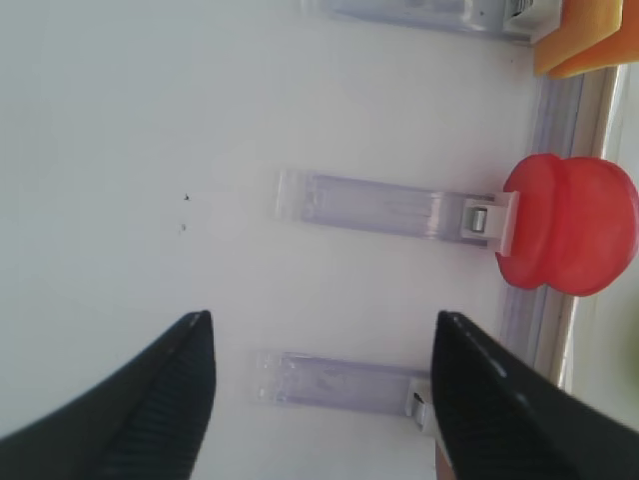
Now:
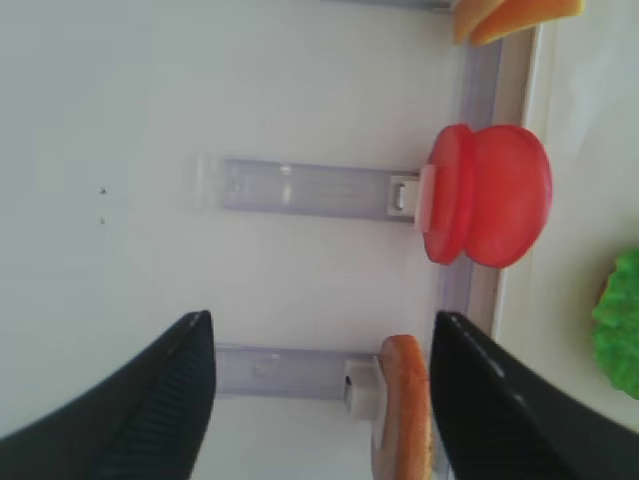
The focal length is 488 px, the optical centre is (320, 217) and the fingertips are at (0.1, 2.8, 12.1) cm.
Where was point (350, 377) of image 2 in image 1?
[419, 394]
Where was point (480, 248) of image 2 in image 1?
[561, 276]
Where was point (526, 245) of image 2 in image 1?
[612, 276]
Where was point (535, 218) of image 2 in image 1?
[624, 250]
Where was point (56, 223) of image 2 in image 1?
[138, 226]
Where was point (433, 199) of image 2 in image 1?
[516, 224]
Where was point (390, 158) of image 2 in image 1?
[464, 182]
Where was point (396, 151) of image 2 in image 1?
[470, 176]
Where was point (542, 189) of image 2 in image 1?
[632, 222]
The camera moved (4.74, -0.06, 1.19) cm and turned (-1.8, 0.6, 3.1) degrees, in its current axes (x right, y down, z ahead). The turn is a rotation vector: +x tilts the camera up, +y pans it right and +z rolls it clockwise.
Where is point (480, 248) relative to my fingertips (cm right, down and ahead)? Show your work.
Match in image 1: (561, 276)
Lens distortion: small
Corrected for the turn = (561, 276) rotated by (1.8, -0.6, -3.1) degrees = (556, 247)
Disparity in x = 556 - 480 = 76 px
Pixels from centre = 556 - 320 = 236 px
Depth = (focal length * move right - pixels from centre * move ahead) / disparity = (488 * 4.74 - 236 * 1.19) / 76 = (2313.12 - 280.84) / 76 = 2032.28 / 76 = 26.7 cm
Right of the camera = (x - centre x) * depth / focal length = (480 - 320) * 26.7 / 488 = 8.8 cm
Down from the camera = (y - centre y) * depth / focal length = (248 - 217) * 26.7 / 488 = 1.7 cm
From the fingertips = (right, down, depth) - fingertips = (8.8, 1.7, 26.7) - (0.1, 2.8, 12.1) = (8.7, -1.1, 14.6) cm
Between the fingers? no
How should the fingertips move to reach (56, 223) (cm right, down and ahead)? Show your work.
Match in image 1: (138, 226)
Lens distortion: small
Corrected for the turn = (138, 226) rotated by (1.8, -0.6, -3.1) degrees = (133, 221)
Disparity in x = 133 - 56 = 77 px
Pixels from centre = 133 - 320 = -187 px
Depth = (focal length * move right - pixels from centre * move ahead) / disparity = (488 * 4.74 - (-187) * 1.19) / 77 = (2313.12 - (-222.53)) / 77 = 2535.65 / 77 = 32.9 cm
Right of the camera: about -17.6 cm
Down from the camera: about 0.4 cm
From the fingertips = (right, down, depth) - fingertips = (-17.6, 0.4, 32.9) - (0.1, 2.8, 12.1) = (-17.7, -2.4, 20.8) cm
Between the fingers? no
